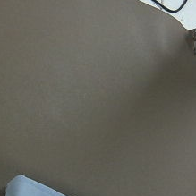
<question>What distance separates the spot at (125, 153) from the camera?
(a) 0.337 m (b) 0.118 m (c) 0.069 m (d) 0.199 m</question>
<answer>(a) 0.337 m</answer>
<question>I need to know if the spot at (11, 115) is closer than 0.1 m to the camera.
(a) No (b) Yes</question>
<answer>(a) No</answer>
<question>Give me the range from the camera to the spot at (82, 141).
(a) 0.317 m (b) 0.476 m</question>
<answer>(a) 0.317 m</answer>
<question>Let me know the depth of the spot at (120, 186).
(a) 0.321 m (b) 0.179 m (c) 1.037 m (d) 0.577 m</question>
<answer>(a) 0.321 m</answer>
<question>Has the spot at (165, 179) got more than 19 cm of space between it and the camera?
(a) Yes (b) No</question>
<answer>(a) Yes</answer>
